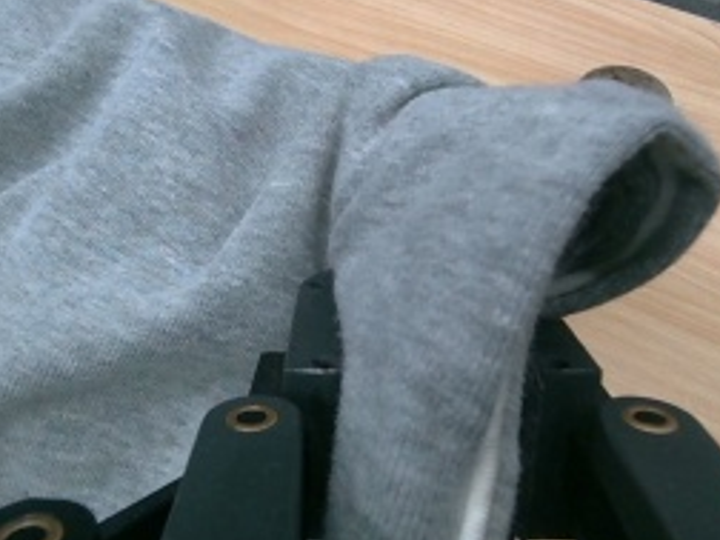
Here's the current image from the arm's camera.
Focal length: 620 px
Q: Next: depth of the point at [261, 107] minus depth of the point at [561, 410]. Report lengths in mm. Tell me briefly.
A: 74 millimeters, approximately.
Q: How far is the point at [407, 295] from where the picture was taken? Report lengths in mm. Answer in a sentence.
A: The camera is 77 millimeters from the point at [407, 295].
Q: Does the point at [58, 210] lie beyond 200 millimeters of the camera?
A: No.
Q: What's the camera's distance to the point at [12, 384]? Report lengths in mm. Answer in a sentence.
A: I'd estimate 113 millimeters.
